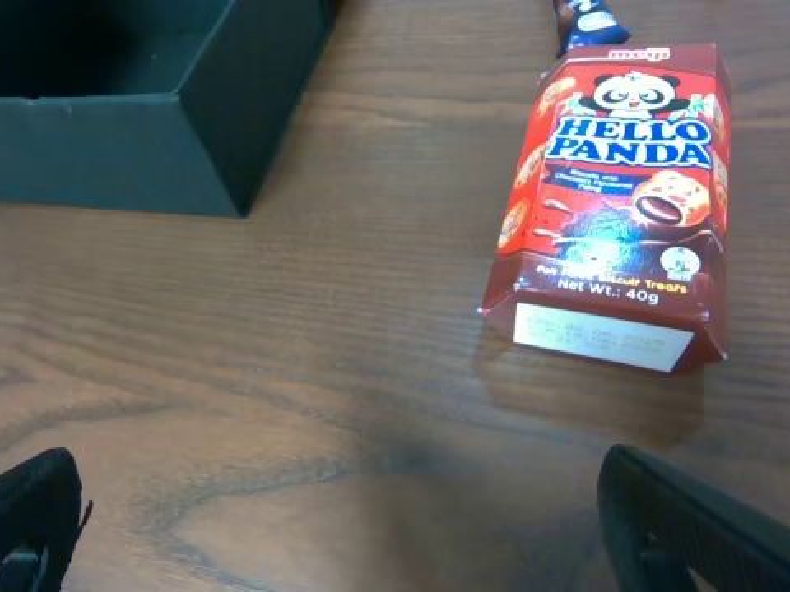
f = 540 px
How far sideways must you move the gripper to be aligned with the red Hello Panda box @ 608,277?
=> 90 mm to the right
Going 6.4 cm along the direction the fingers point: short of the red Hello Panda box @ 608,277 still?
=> yes
